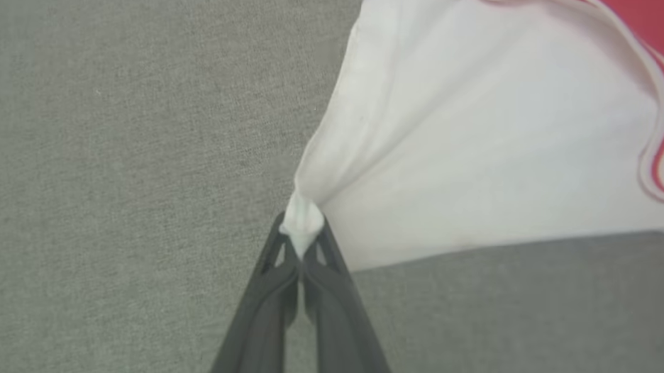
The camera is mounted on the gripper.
**Question:** What distance separates the point at column 121, row 84 from the camera?
**Answer:** 203 millimeters

**Question:** What distance separates the point at column 9, row 259 from the camera?
**Answer:** 176 millimeters

**Question:** What distance separates the point at column 67, row 186 from the camera?
**Answer:** 185 millimeters

**Question:** What distance separates the point at column 652, row 24 from the camera?
**Answer:** 187 millimeters

